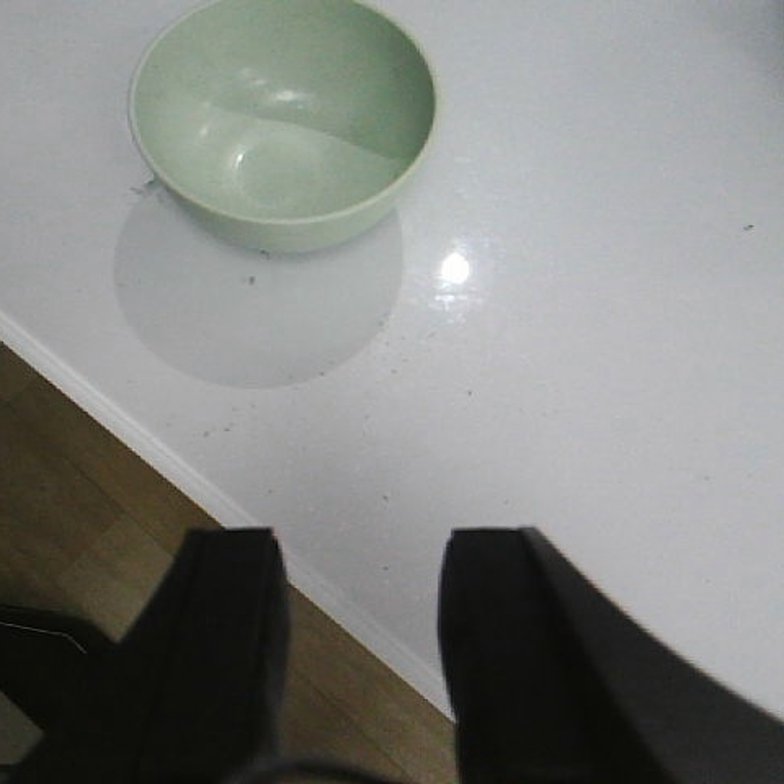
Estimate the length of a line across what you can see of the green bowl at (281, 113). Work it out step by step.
Actual span ≈ 12.7 cm
Opposite edges: (133, 125), (432, 125)
Apparent span = 432 − 133 = 299 px
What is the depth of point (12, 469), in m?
1.16
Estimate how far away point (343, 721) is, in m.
1.02
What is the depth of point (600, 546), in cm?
32.9
